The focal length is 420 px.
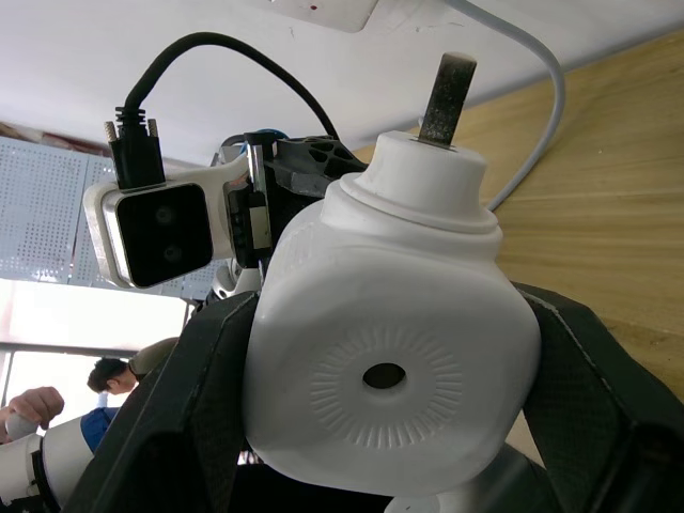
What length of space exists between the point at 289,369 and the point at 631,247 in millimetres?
264

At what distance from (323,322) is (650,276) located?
0.254 m

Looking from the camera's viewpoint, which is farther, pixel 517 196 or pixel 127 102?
pixel 517 196

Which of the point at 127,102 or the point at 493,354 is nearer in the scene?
the point at 493,354

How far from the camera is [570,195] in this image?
306mm

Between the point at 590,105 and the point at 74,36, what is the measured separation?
0.549 m

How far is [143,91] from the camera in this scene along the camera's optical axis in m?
0.172

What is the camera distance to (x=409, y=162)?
0.074m

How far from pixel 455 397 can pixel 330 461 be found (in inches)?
1.15

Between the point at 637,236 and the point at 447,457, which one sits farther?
the point at 637,236

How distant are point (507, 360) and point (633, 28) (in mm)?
305

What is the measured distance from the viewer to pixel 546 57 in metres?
0.271

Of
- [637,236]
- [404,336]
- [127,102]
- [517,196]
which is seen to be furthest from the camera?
[517,196]

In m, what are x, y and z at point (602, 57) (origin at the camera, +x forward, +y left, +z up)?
(0.301, -0.188, 0.144)

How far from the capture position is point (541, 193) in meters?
0.330

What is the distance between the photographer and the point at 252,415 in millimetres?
82

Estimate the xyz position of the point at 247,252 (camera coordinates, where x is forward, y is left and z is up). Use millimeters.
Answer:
(186, 42, 1)

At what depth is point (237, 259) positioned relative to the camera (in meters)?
0.189

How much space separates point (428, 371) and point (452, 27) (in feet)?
1.034

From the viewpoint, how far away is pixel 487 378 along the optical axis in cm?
8.1

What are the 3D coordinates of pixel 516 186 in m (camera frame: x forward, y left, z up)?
(0.356, -0.148, 0.059)

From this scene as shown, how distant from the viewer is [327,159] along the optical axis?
18.2 cm

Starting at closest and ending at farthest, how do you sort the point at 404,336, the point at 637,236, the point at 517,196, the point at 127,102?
the point at 404,336 < the point at 127,102 < the point at 637,236 < the point at 517,196
